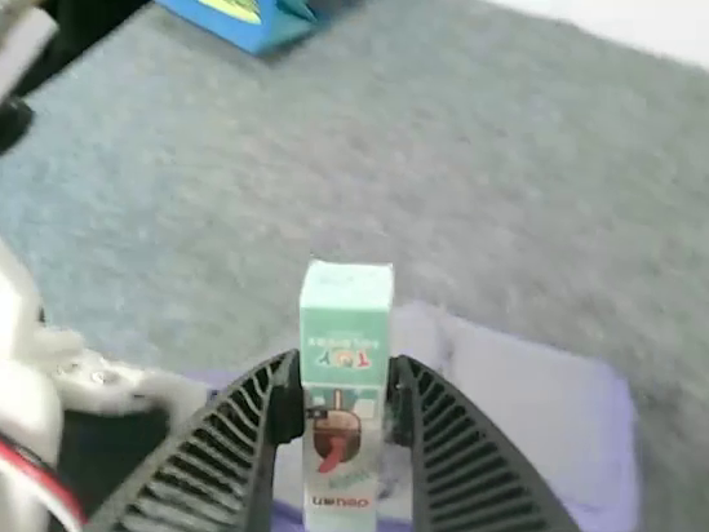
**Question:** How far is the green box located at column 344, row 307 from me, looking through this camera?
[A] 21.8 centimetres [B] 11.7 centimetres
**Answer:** B

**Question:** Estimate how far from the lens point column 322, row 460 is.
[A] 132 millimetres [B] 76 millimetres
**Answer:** A

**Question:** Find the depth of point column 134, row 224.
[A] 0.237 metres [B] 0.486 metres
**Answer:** B

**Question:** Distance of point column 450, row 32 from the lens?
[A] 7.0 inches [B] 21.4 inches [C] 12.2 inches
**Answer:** B

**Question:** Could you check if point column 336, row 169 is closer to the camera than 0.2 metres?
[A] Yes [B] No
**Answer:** B

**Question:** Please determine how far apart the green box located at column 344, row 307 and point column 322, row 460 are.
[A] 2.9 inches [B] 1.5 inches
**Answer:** B

